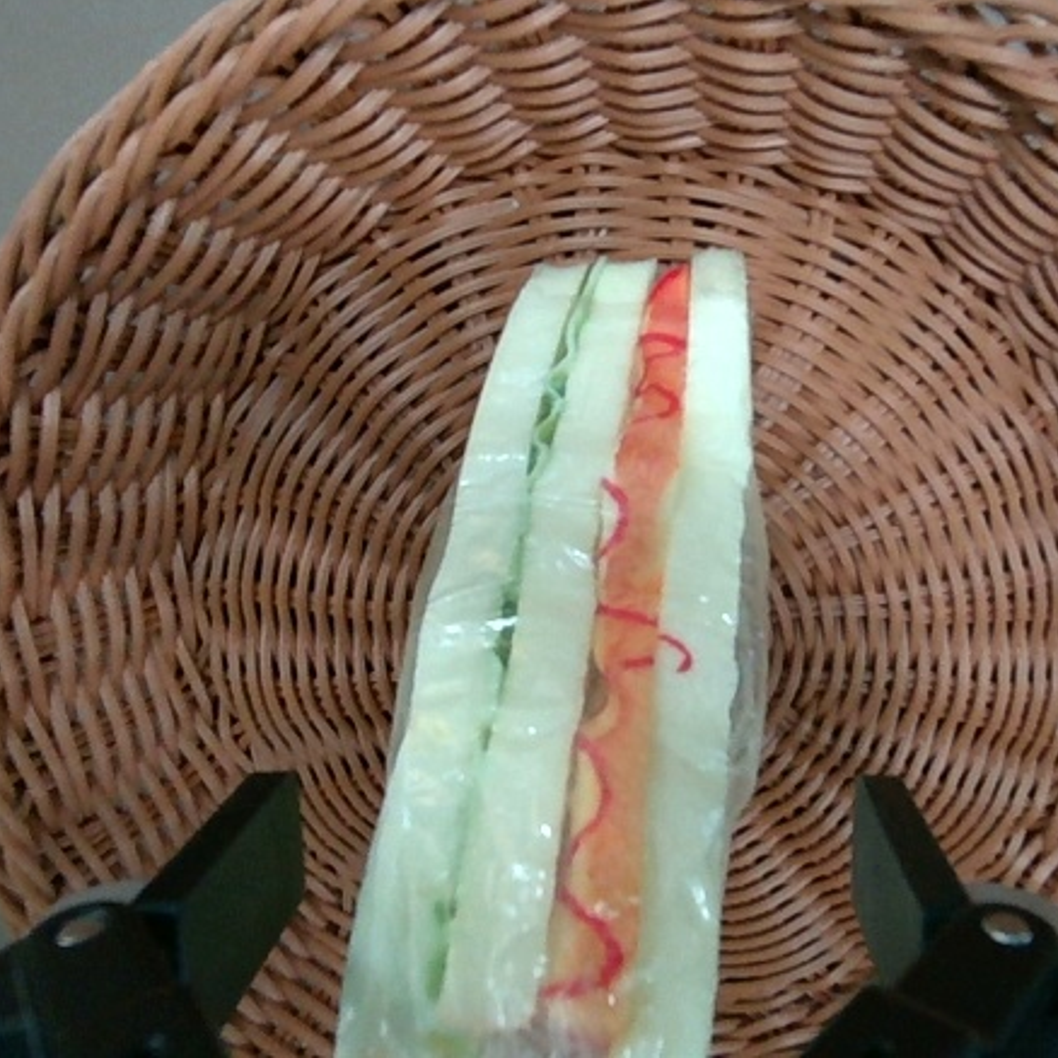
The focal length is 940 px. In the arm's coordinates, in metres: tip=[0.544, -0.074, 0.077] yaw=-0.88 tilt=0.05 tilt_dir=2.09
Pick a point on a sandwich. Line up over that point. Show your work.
Sandwich: pixel (576, 672)
Where the gripper would land: (584, 790)
Offset right in the picture ~ 0.002 m
Offset up in the picture ~ 0.031 m
Picture right, in the arm's axes = (cos(yaw), sin(yaw)) = (cos(-0.88), sin(-0.88)) = (0.637, -0.771)
Picture up, in the arm's axes = (-sin(yaw), cos(yaw)) = (0.771, 0.637)
Move = offset right * picture right + offset up * picture up = 0.002 * (0.637, -0.771) + 0.031 * (0.771, 0.637) = (0.025, 0.018) m
Goal = tip + move = (0.544, -0.074) + (0.025, 0.018) = (0.569, -0.056) m
Distance to move = sqrt(0.025**2 + 0.018**2) = 0.031 m
Lined up before moving (within 0.02 m)? 0.031 >= 0.02, so no
